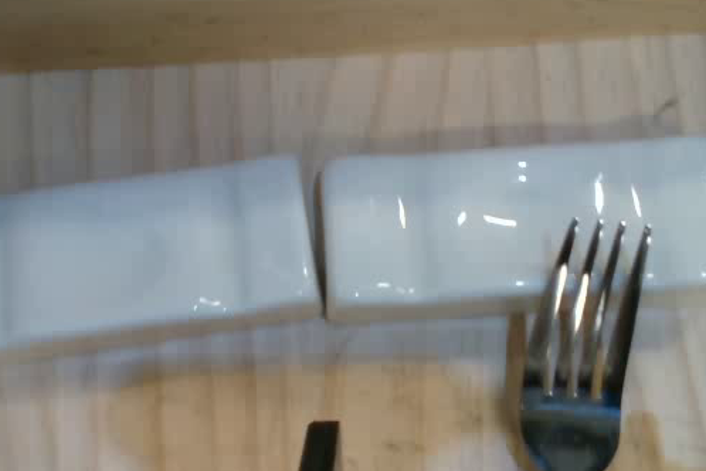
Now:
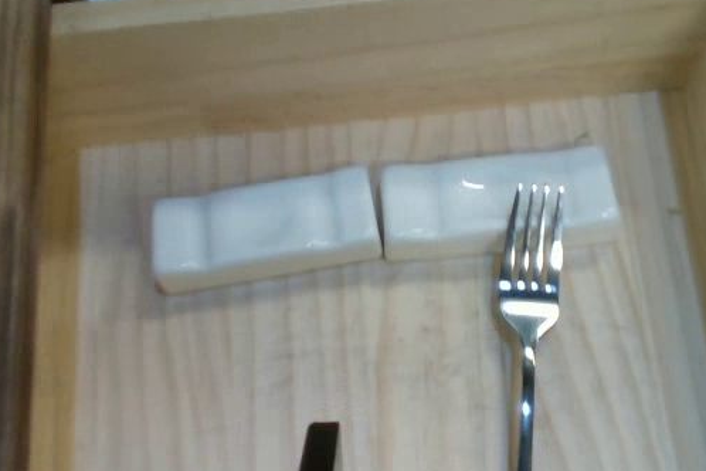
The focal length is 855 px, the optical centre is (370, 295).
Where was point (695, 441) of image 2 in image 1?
out of view
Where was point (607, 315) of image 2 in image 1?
[695, 429]
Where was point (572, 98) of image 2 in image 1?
[652, 36]
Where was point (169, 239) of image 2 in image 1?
out of view
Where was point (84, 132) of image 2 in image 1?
out of view
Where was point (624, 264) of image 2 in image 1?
out of view
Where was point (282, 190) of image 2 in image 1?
[144, 198]
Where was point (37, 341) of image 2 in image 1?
out of view
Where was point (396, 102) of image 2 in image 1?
[351, 35]
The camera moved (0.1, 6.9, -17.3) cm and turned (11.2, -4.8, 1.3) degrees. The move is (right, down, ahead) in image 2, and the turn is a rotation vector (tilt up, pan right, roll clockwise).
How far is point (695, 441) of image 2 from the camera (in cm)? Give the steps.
Same point in image 1: out of view, so can't triangulate
Depth: about 36.8 cm
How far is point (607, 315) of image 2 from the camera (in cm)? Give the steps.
Same point in image 1: (695, 429)
Lens distortion: small
Corrected for the turn = (695, 429) rotated by (-11.2, 4.8, -1.3) degrees = (805, 608)
Disparity in y = 608 - 315 = 293 px
Pixels from centre = 608 - 295 = 313 px
Depth = (focal length * move down - pixels from centre * move ahead) / disparity = (855 * 6.9 - 313 * (-17.3)) / 293 = (5899.5 - (-5414.9)) / 293 = 11314.4 / 293 = 38.6 cm
